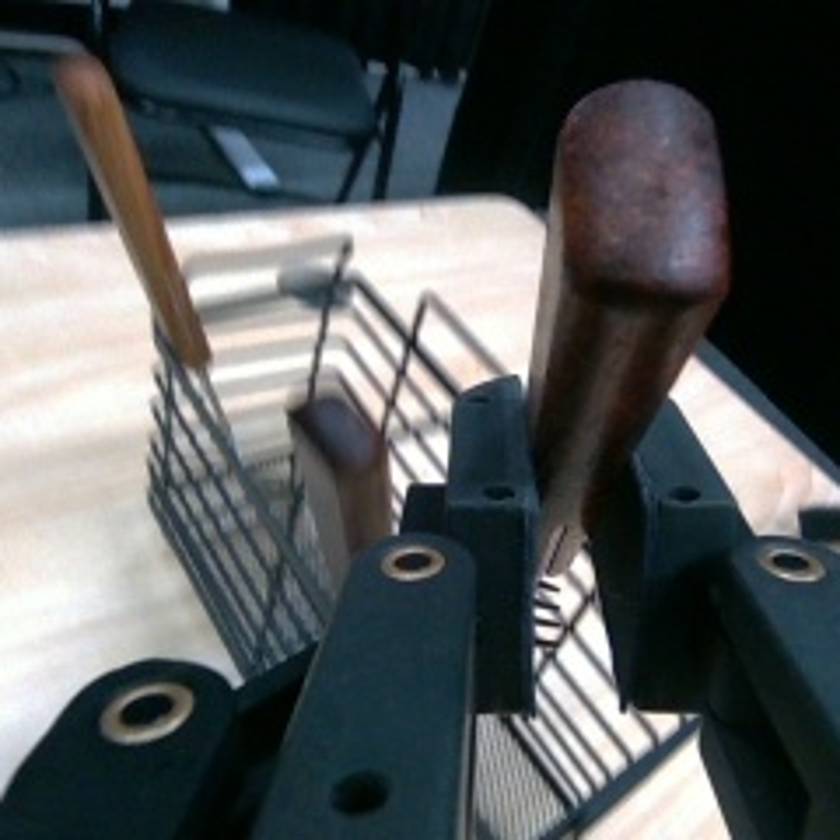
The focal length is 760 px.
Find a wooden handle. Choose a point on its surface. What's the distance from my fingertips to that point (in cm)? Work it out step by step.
Where the fingertips would meet: at (551, 470), depth ≈ 11.4 cm
Wooden handle: at (82, 78), depth ≈ 17.8 cm
Forward = object depth - fingertip depth = 17.8 - 11.4 = 6.4 cm
Right of the fingertips ≈ -10.5 cm
Down from the fingertips ≈ -8.8 cm
Straight-line distance = √(forward² + right² + down²) = √(6.4² + (-10.5)² + (-8.8)²) = 15.1 cm
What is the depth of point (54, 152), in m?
1.588
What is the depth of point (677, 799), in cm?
32.0
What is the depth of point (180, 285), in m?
0.224
